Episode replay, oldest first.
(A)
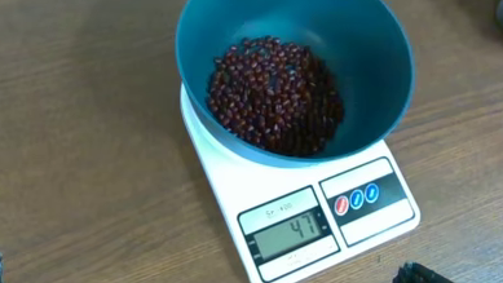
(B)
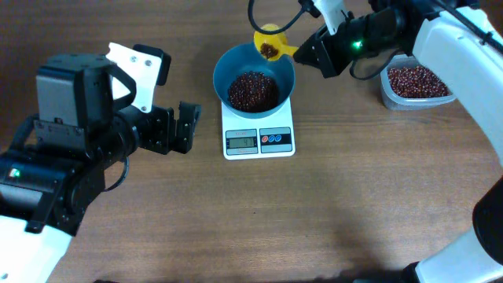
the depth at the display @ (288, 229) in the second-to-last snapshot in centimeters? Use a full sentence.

The depth of the display @ (288, 229) in the second-to-last snapshot is 33.3 cm.

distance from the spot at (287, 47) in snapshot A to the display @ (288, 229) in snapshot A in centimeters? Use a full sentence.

The actual distance between the spot at (287, 47) in snapshot A and the display @ (288, 229) in snapshot A is close to 15.6 cm.

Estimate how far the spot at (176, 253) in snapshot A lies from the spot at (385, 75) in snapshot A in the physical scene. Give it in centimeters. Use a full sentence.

In the real scene, the spot at (385, 75) in snapshot A and the spot at (176, 253) in snapshot A are separated by 21.2 cm, point to point.

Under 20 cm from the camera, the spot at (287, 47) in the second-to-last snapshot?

No

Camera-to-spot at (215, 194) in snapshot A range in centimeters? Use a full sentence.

The estimated depth of the spot at (215, 194) in snapshot A from the camera is 33.3 cm.

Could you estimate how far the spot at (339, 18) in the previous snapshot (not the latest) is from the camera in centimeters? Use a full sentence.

Seen from the camera, the spot at (339, 18) in the previous snapshot (not the latest) lies at a depth of 35.5 cm.

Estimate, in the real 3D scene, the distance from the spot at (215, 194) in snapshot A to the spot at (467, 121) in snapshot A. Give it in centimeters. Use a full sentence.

The direct distance between the spot at (215, 194) in snapshot A and the spot at (467, 121) in snapshot A works out to 26.4 cm.

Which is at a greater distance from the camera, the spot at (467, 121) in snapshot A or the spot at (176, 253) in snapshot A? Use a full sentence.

As for the spot at (467, 121) in snapshot A and the spot at (176, 253) in snapshot A, the farther away is the spot at (467, 121) in snapshot A.

